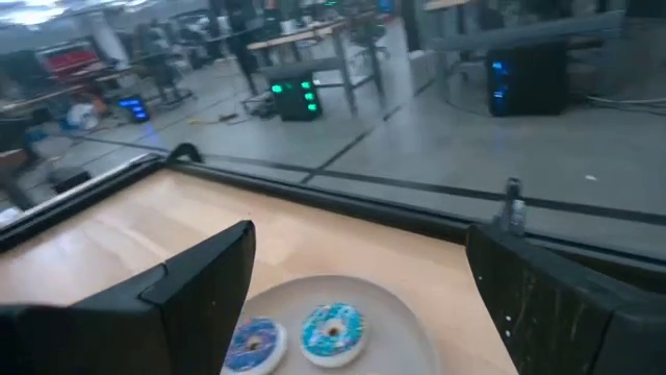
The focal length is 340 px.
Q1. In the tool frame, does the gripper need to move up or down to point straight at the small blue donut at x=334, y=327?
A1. The gripper should go down.

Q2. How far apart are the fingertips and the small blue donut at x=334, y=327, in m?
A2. Distance is 0.16 m.

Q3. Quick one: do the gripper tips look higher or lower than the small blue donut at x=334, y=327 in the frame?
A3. The gripper tips are higher in the frame.

